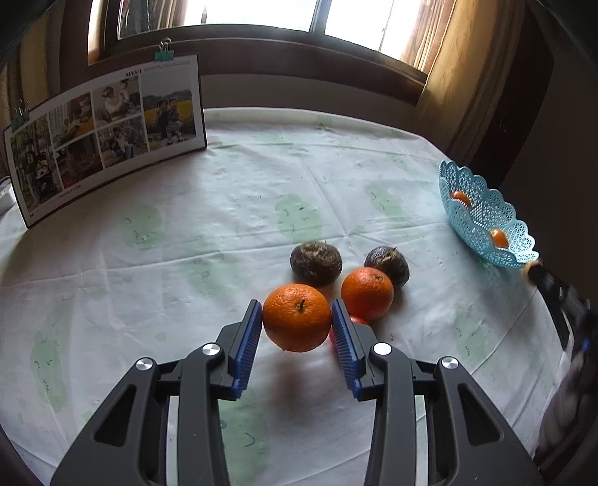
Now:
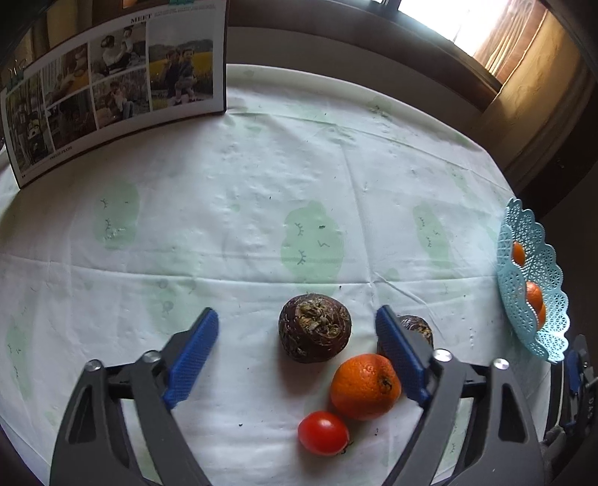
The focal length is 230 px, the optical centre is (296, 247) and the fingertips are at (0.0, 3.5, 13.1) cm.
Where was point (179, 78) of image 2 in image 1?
[169, 123]
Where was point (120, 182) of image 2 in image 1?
[138, 205]
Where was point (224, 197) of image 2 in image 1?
[227, 201]
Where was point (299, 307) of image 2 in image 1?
[302, 247]
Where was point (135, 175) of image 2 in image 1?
[150, 199]
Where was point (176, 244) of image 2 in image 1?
[201, 234]
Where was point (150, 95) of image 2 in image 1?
[147, 138]
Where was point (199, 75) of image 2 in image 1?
[184, 119]
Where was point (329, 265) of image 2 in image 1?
[313, 230]
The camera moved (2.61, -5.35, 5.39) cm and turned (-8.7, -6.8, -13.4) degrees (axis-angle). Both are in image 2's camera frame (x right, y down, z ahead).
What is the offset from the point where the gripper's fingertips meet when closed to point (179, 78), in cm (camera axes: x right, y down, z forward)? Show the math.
Match in image 1: (169, 123)
Lens distortion: too large to triangulate
Estimated depth: about 16.3 cm
Right of the camera: about -11.8 cm
Down from the camera: about -17.0 cm
Offset = (right, down, depth) - fingertips = (-11.8, -17.0, 16.3) - (0.0, 3.5, 13.1) = (-11.8, -20.5, 3.2) cm
Between the fingers? no
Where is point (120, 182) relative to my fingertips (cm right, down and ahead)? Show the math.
Match in image 1: (138, 205)
Lens distortion: too large to triangulate
Estimated depth: about 14.8 cm
Right of the camera: about -15.0 cm
Down from the camera: about -5.5 cm
Offset = (right, down, depth) - fingertips = (-15.0, -5.5, 14.8) - (0.0, 3.5, 13.1) = (-15.0, -9.0, 1.7) cm
Between the fingers? no
